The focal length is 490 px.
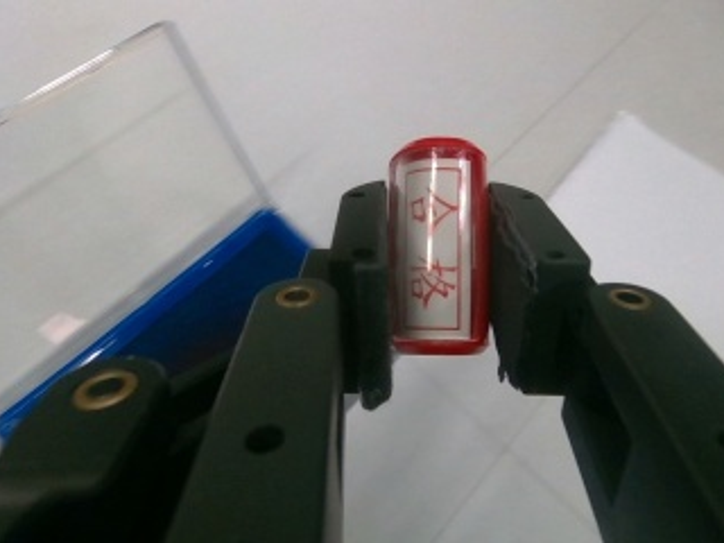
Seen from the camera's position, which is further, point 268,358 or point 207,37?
point 207,37

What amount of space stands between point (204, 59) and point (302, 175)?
0.316 ft

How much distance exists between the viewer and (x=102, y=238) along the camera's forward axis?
237mm

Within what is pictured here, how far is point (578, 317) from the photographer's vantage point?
81 mm

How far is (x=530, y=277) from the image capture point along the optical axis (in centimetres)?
8.3

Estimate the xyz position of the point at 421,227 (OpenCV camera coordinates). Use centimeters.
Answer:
(1.3, -0.9, 10.4)

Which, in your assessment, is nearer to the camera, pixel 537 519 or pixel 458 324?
pixel 458 324

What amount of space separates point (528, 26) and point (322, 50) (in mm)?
128

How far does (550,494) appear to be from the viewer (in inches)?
7.46

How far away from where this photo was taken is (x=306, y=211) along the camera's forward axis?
243mm

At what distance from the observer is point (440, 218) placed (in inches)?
4.07

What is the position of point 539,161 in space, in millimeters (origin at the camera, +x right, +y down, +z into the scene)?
(95, -59, 255)

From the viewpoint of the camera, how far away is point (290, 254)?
0.713ft

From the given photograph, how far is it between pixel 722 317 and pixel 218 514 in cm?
24.9

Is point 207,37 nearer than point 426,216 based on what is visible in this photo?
No

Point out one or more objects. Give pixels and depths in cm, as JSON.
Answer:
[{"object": "lid", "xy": [69, 213], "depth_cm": 24.3}, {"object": "stamp", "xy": [437, 263], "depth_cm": 10.3}]

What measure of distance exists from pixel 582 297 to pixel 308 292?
46 millimetres

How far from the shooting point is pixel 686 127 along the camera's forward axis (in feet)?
0.865
